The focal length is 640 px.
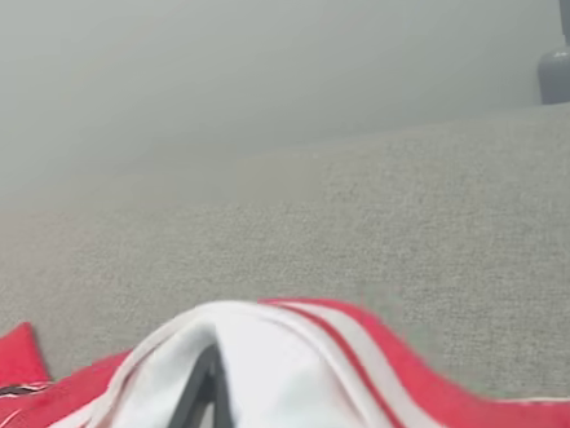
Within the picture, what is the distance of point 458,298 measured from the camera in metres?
0.274

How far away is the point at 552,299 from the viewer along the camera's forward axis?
0.257 metres

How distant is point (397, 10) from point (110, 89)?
36.3 centimetres

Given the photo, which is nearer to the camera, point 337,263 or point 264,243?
point 337,263

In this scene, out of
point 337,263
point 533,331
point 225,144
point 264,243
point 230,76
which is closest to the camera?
point 533,331

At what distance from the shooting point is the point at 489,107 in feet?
2.252

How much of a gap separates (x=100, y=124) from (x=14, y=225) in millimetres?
329

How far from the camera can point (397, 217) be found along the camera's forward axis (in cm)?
33.4

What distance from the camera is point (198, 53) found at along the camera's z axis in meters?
0.738

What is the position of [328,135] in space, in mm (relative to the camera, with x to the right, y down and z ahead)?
(48, -88, 761)

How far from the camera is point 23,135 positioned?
2.985 ft

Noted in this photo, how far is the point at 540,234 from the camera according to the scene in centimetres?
28.7

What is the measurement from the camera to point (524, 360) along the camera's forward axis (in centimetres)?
23.8

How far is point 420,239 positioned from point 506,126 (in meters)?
0.106

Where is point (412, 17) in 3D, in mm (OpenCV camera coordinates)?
(119, -183, 645)

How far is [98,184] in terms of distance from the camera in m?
0.549

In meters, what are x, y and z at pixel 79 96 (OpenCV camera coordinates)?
(-0.265, -0.150, 0.832)

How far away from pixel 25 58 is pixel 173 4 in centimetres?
23.5

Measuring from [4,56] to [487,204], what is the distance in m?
0.703

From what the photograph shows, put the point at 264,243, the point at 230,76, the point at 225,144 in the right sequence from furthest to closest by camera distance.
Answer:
the point at 225,144 → the point at 230,76 → the point at 264,243

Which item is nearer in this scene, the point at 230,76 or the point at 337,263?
the point at 337,263

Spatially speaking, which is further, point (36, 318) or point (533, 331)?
point (36, 318)

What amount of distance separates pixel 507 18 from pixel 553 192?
14.31 inches
